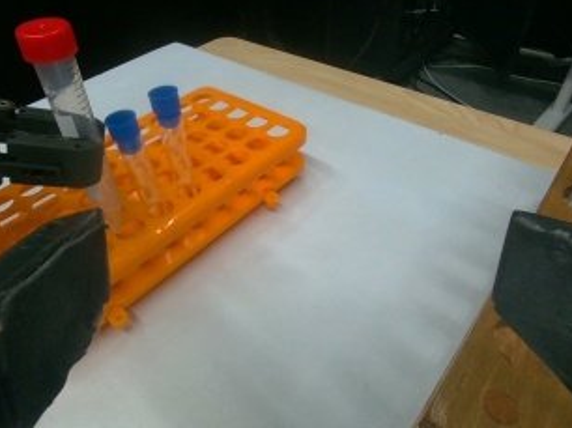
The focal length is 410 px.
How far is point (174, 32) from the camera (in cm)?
137.4
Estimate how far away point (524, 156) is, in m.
0.376
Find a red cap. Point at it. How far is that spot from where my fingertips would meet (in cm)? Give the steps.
Where the fingertips would meet: at (291, 226), depth ≈ 11.2 cm
Red cap: at (43, 34), depth ≈ 15.6 cm
Forward = object depth - fingertip depth = 15.6 - 11.2 = 4.4 cm
Right of the fingertips ≈ -9.2 cm
Down from the fingertips ≈ -7.2 cm
Distance = √(forward² + right² + down²) = √(4.4² + (-9.2)² + (-7.2)²) = 12.5 cm
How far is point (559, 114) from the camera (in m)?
1.417
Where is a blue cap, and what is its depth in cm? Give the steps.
Pixel: (120, 120)
Edges: (116, 111), (135, 149)
Apparent size = √((135 - 116)² + (149 - 111)²) = 42 px
Real size ≈ 2.2 cm
Depth = focal length · real size / apparent size = 410 · 2.2 / 42 = 21.5 cm
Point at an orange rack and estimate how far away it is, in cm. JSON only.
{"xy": [247, 141], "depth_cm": 30.4}
